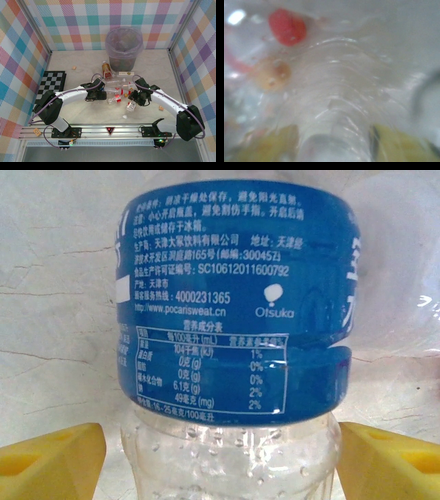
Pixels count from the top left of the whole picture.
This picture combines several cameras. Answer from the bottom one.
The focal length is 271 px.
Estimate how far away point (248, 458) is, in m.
0.07
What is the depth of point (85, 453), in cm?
8.0
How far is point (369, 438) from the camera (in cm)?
7.5
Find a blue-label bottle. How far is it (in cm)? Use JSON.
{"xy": [233, 301], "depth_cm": 4.8}
